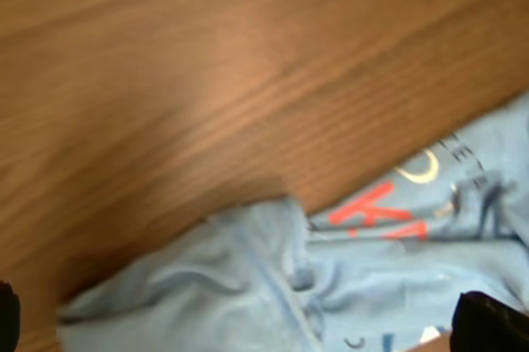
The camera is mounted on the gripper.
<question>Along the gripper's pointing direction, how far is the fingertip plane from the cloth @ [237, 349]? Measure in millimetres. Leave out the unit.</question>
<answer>150</answer>
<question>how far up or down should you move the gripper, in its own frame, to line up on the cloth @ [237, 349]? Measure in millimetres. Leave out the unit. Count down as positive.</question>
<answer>193</answer>
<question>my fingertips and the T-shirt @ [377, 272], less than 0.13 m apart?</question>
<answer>no</answer>
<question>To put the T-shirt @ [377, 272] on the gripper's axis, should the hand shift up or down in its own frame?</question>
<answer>down</answer>
